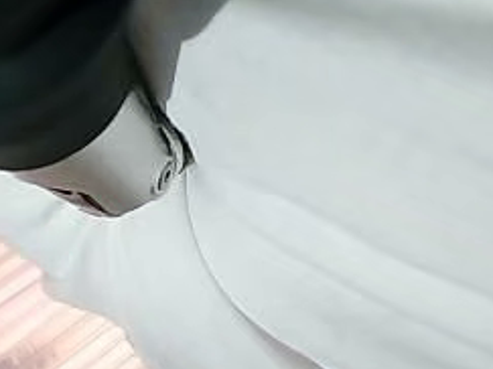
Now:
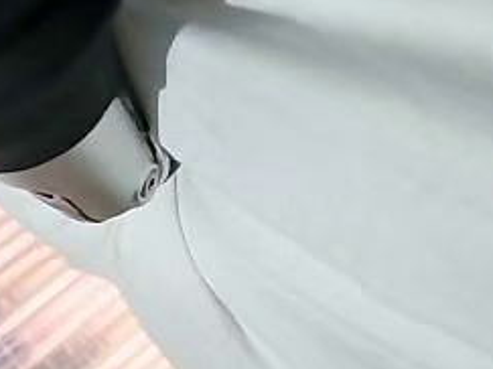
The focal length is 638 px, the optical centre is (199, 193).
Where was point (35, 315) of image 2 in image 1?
out of view
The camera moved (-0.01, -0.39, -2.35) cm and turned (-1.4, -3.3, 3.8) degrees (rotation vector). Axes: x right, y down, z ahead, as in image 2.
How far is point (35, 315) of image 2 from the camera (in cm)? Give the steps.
Same point in image 1: out of view, so can't triangulate
Estimated depth ~ 117.6 cm
